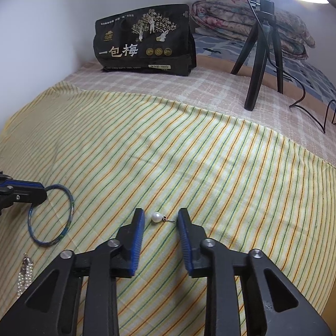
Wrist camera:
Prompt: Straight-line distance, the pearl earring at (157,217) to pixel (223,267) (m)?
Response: 0.072 metres

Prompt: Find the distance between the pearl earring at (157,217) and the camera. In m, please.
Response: 0.120 metres

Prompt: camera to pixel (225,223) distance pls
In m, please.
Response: 0.115 metres

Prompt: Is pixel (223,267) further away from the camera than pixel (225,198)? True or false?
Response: false

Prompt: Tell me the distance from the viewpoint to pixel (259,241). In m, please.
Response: 0.103 metres

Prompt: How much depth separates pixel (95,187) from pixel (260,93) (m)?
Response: 0.089 metres

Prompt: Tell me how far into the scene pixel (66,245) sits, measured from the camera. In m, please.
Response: 0.109 metres

